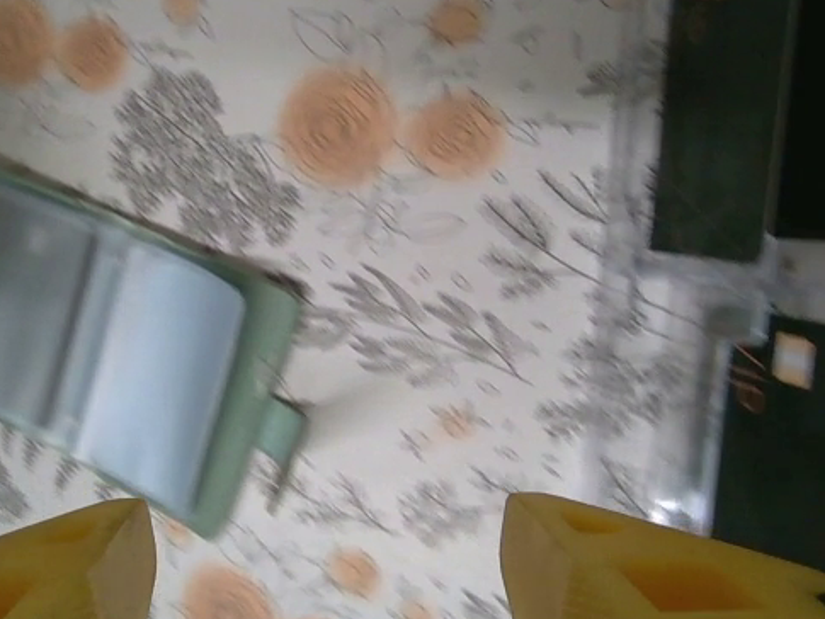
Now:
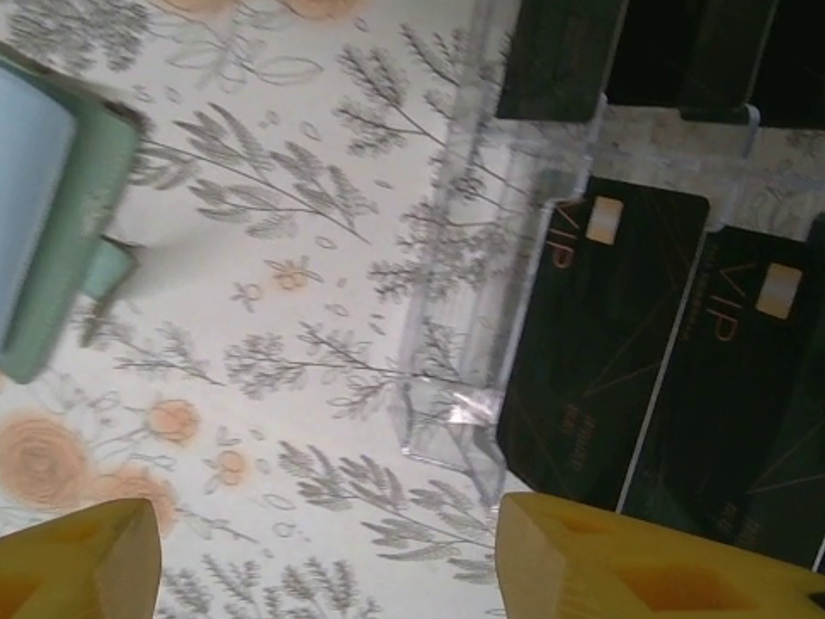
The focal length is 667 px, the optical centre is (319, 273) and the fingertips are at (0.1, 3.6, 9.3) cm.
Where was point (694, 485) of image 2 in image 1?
out of view
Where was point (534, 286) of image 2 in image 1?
[725, 425]
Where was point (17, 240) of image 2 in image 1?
[200, 406]
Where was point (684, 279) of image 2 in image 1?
out of view
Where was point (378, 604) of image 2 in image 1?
out of view
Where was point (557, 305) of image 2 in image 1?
[756, 442]
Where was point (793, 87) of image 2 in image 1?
out of view
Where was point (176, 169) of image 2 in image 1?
[336, 329]
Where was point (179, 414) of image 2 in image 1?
[359, 565]
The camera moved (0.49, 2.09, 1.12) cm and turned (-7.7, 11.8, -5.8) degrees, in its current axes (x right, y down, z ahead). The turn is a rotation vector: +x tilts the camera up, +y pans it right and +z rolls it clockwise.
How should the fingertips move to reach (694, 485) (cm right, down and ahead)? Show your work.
In image 1: out of view, so can't triangulate
Depth by eye ≈ 15.5 cm
Right of the camera = (x − centre x) × depth ÷ focal length = (694 − 319) × 15.5 ÷ 667 = 8.7 cm
Down from the camera = (y − centre y) × depth ÷ focal length = (485 − 273) × 15.5 ÷ 667 = 4.9 cm
Offset = (right, down, depth) − fingertips = (8.7, 4.9, 15.5) − (0.1, 3.6, 9.3) = (8.6, 1.3, 6.2) cm
Would the fingertips close on that exact spot? no
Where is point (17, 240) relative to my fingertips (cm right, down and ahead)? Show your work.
In image 1: (200, 406)
Lens distortion: small
Corrected for the turn = (200, 406) rotated by (7.7, -11.8, 5.8) degrees = (45, 300)
Disparity in y = 300 − 240 = 60 px
Pixels from centre = 300 − 273 = 27 px
Depth = (focal length × move down − pixels from centre × move ahead) ÷ disparity = (667 × 2.09 − 27 × 1.12) ÷ 60 = (1394.03 − 30.24) ÷ 60 = 1363.79 ÷ 60 = 22.7 cm
Right of the camera = (x − centre x) × depth ÷ focal length = (17 − 319) × 22.7 ÷ 667 = -10.3 cm
Down from the camera = (y − centre y) × depth ÷ focal length = (240 − 273) × 22.7 ÷ 667 = -1.1 cm
Offset = (right, down, depth) − fingertips = (-10.3, -1.1, 22.7) − (0.1, 3.6, 9.3) = (-10.4, -4.7, 13.4) cm
Would the fingertips close on that exact spot? no
